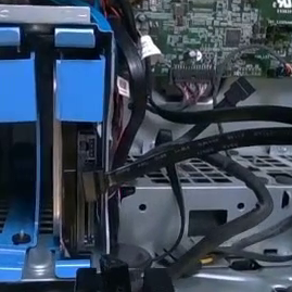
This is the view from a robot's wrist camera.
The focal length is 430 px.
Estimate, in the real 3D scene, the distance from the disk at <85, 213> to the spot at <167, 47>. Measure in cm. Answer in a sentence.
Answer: The Euclidean distance from the disk at <85, 213> to the spot at <167, 47> measures 16.8cm.
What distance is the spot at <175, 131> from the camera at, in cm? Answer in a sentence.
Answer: The spot at <175, 131> lies at roughly 33.3cm from the camera.
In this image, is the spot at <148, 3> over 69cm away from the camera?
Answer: No
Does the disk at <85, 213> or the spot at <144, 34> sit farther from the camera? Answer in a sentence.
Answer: Of the disk at <85, 213> and the spot at <144, 34>, the camera is farther from the spot at <144, 34>.
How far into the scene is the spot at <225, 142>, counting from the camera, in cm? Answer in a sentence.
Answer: From where the picture was taken, the spot at <225, 142> is about 18.5cm away.
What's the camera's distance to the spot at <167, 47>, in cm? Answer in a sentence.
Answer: Looking through the camera, the spot at <167, 47> is about 32.1cm away.
